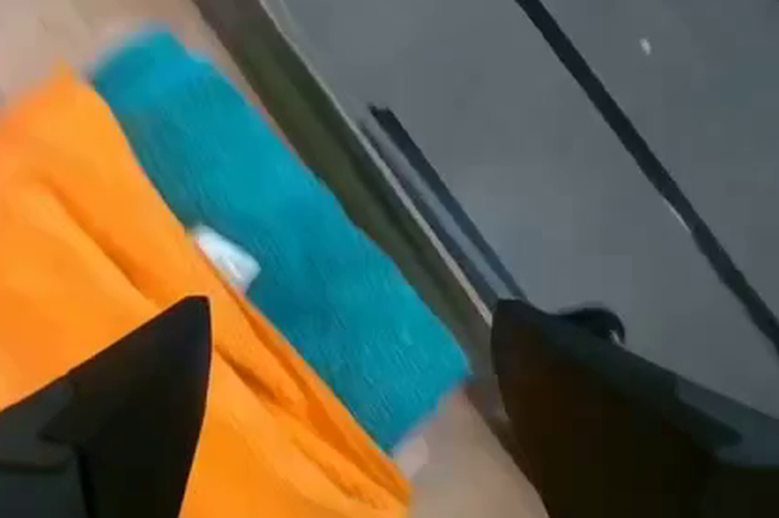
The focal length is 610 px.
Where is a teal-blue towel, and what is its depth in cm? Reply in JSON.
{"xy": [265, 271], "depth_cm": 18.4}
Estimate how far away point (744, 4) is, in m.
1.490
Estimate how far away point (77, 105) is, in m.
0.168
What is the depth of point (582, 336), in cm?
9.1
